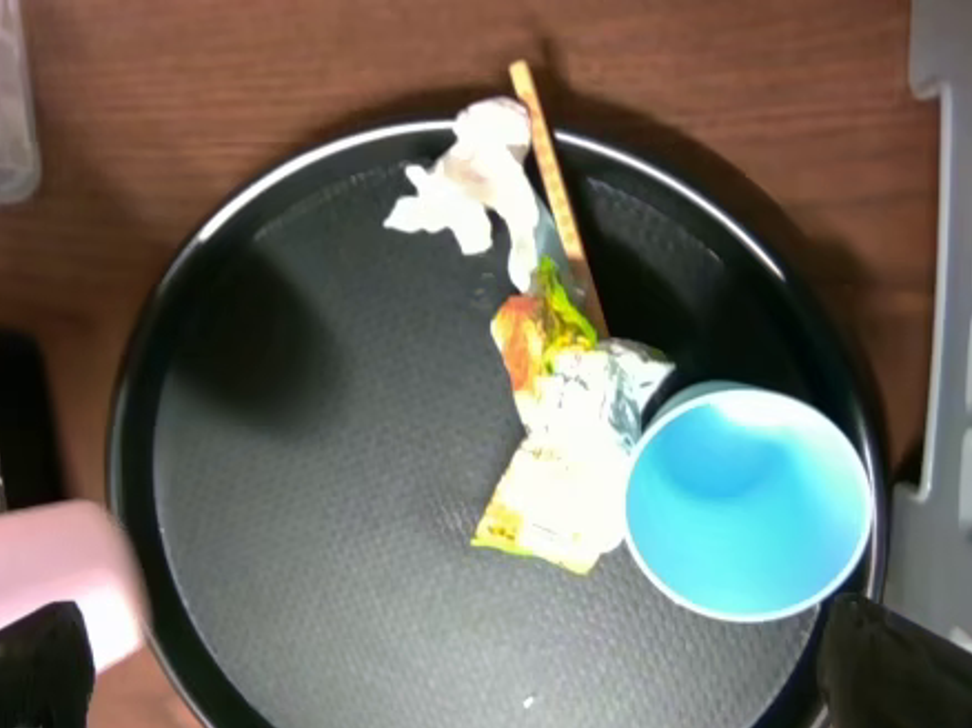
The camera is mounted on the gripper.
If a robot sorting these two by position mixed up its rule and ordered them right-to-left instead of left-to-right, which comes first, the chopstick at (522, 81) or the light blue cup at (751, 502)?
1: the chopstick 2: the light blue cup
2
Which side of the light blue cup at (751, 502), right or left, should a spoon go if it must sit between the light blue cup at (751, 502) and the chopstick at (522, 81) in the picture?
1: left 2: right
1
